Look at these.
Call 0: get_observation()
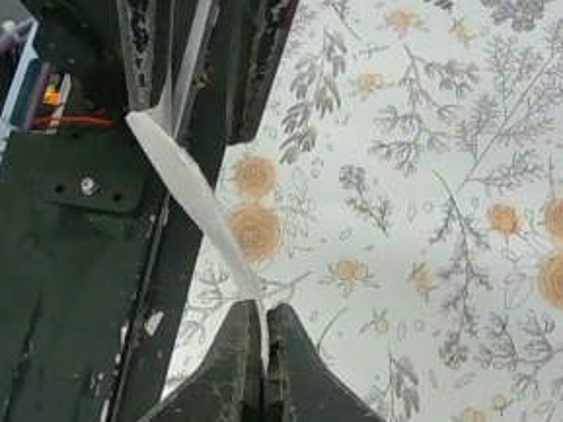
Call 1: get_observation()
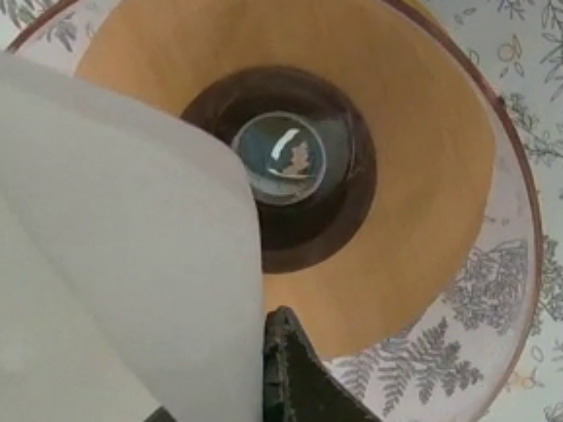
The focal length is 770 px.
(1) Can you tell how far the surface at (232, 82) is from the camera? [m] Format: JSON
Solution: {"value_m": 0.208}
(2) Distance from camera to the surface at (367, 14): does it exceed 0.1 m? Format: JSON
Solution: {"value": true}
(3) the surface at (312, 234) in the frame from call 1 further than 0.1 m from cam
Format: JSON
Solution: {"value": true}
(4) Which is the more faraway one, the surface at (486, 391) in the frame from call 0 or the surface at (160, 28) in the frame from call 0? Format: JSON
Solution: {"value": "surface at (486, 391) in the frame from call 0"}
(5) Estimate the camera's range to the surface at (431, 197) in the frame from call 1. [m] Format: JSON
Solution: {"value_m": 0.211}
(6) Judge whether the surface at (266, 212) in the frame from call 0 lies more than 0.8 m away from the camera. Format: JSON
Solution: {"value": false}
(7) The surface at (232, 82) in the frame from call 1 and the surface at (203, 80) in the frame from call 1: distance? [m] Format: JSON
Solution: {"value_m": 0.008}
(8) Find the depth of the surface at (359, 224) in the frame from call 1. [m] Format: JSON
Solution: {"value_m": 0.216}
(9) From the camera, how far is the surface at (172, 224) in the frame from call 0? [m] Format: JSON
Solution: {"value_m": 0.504}
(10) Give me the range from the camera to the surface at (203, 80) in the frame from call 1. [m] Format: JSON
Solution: {"value_m": 0.208}
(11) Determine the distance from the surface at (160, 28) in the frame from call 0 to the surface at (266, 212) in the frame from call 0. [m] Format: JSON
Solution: {"value_m": 0.376}
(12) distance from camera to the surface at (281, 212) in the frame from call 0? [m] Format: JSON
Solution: {"value_m": 0.499}
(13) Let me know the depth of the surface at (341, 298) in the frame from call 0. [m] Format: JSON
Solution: {"value_m": 0.475}
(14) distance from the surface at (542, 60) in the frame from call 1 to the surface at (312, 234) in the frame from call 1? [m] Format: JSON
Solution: {"value_m": 0.172}
